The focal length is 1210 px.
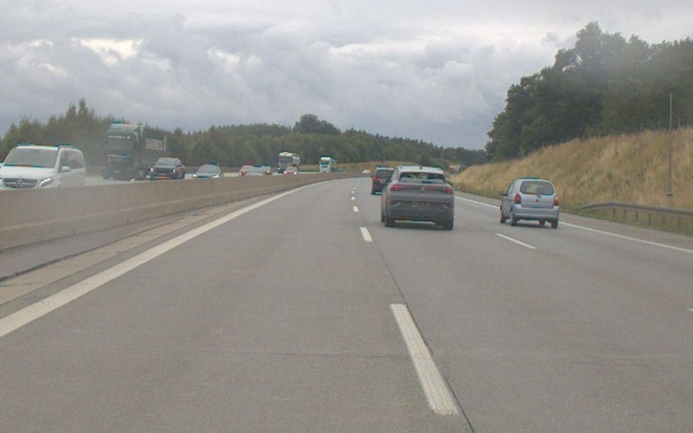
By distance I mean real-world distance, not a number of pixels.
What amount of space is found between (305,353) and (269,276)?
21.8ft

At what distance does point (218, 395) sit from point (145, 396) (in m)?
0.48

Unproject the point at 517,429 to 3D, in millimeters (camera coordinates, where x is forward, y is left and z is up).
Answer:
(7269, -1018, -1208)

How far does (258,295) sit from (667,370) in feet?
18.8

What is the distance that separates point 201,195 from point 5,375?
110 ft

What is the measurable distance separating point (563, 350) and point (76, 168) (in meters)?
29.8

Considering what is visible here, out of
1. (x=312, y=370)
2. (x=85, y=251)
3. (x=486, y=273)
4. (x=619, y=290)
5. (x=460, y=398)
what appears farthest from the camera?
(x=85, y=251)

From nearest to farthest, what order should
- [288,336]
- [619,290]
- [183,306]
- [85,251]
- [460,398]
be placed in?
1. [460,398]
2. [288,336]
3. [183,306]
4. [619,290]
5. [85,251]

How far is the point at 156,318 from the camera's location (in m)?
11.9

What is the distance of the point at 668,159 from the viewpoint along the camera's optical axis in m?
66.6

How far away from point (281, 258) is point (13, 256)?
166 inches

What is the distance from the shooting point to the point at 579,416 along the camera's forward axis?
7634 millimetres

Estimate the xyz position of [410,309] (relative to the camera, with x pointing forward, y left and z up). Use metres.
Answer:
(13.32, -0.71, -0.96)

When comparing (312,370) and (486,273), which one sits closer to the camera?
(312,370)

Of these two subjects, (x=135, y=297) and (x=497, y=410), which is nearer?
(x=497, y=410)

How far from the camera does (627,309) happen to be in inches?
548

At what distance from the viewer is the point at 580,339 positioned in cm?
1118

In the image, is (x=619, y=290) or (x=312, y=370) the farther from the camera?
(x=619, y=290)

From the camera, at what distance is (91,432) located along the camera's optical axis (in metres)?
6.93

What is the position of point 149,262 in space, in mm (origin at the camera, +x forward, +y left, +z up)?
(18031, 2939, -652)

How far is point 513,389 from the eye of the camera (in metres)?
8.54

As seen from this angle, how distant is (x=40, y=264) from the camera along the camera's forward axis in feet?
57.8

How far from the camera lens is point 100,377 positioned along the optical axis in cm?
858
